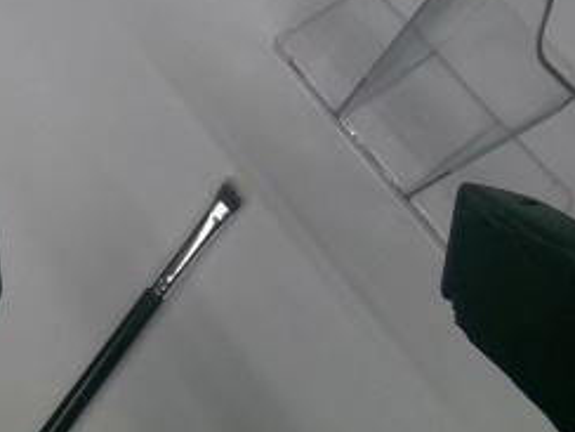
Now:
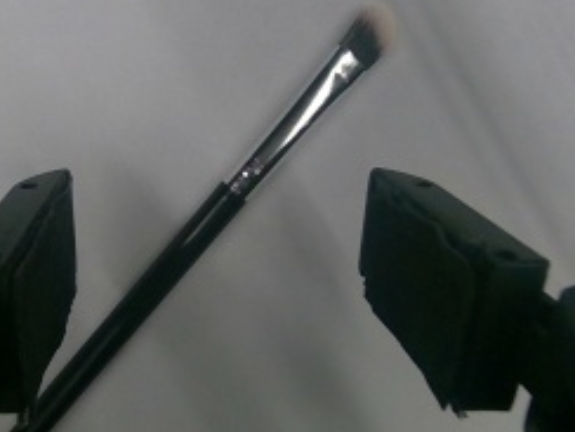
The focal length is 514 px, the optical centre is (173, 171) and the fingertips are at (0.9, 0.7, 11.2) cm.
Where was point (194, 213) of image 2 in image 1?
[128, 311]
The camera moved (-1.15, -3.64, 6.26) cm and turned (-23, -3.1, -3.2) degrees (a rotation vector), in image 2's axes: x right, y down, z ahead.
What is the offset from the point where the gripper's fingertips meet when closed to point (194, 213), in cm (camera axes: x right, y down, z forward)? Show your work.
In image 1: (128, 311)
Lens distortion: small
Without the rotation = (128, 311) rotated by (23, 3.1, 3.2) degrees = (155, 99)
Shift in y = 99 − 213 = -114 px
Pixels from centre = 99 − 171 = -72 px
Depth = (focal length × move down − pixels from centre × move ahead) / shift = (514 × (-3.64) − (-72) × 6.26) / (-114) = (-1870.96 − (-450.72)) / (-114) = -1420.24 / (-114) = 12.5 cm
Right of the camera = (x − centre x) × depth / focal length = (194 − 173) × 12.5 / 514 = 0.5 cm
Down from the camera = (y − centre y) × depth / focal length = (213 − 171) × 12.5 / 514 = 1.0 cm
From the fingertips = (right, down, depth) − fingertips = (0.5, 1.0, 12.5) − (0.9, 0.7, 11.2) = (-0.4, 0.3, 1.3) cm
Between the fingers? maybe
